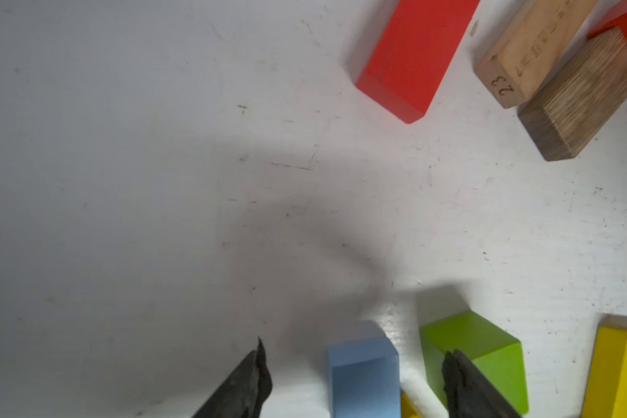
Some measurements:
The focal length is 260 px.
<question>Would a gripper entering from the right border of the photo reach the green cube at <462, 331> sooner than one entering from the left border?</question>
<answer>Yes.</answer>
<question>A horizontal line sweeps down the photo from the top edge. Which of the green cube at <462, 331> or the red block at <400, 78> does it touch first?</question>
<answer>The red block.</answer>
<question>If a vertical line is drawn on the image halfway between the blue block at <363, 362> and the green cube at <462, 331>, is the blue block at <363, 362> to its left or right?</question>
<answer>Left.</answer>
<question>If you slide a card upward over the picture from the bottom, which of the red block at <400, 78> or the blue block at <363, 362> disappears sooner?</question>
<answer>The blue block.</answer>
